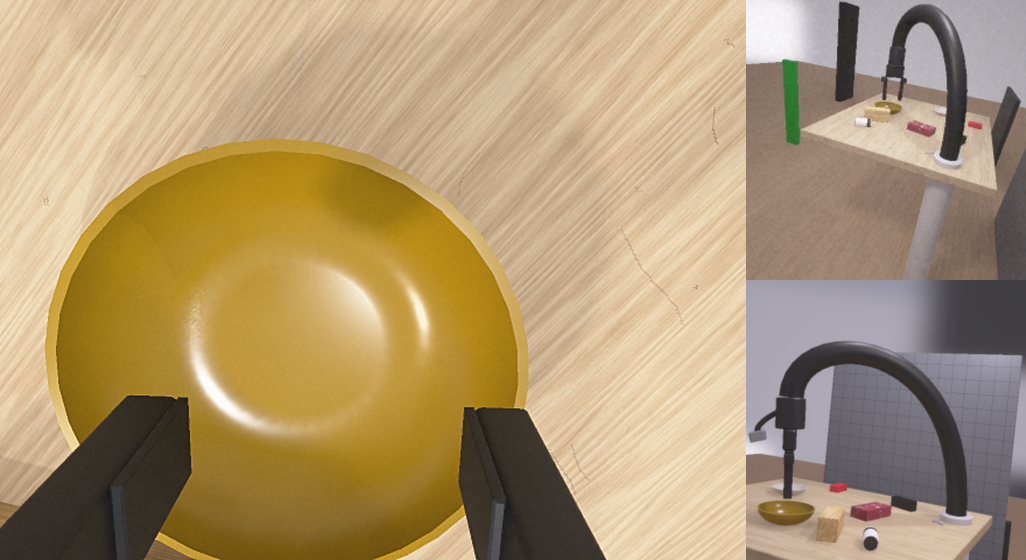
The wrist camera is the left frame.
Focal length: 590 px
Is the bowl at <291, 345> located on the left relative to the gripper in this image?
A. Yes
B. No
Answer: A. Yes
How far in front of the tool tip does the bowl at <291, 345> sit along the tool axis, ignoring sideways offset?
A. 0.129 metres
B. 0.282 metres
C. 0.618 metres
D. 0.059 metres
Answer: D. 0.059 metres
